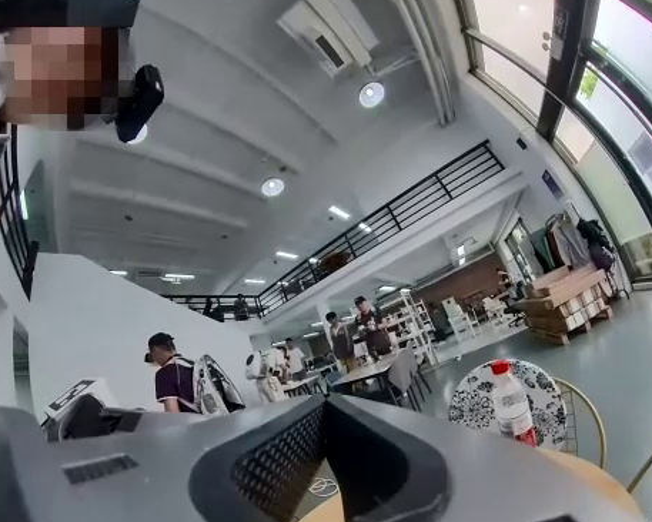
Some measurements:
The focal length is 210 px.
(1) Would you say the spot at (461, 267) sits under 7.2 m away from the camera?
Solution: yes
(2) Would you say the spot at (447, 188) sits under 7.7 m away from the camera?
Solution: yes
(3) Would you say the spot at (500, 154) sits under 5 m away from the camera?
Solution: yes
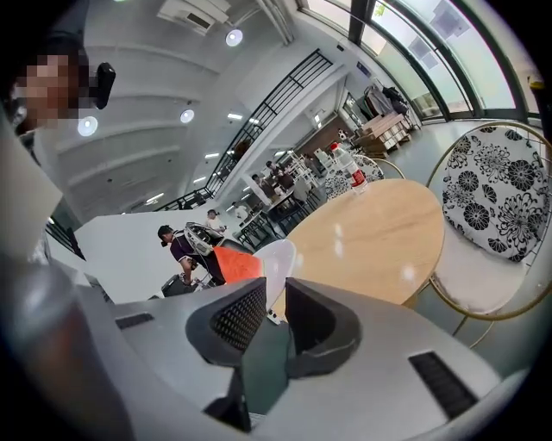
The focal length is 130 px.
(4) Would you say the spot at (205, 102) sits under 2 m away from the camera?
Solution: no
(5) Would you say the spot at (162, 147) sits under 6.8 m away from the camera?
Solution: yes
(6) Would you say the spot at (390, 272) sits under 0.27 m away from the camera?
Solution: yes
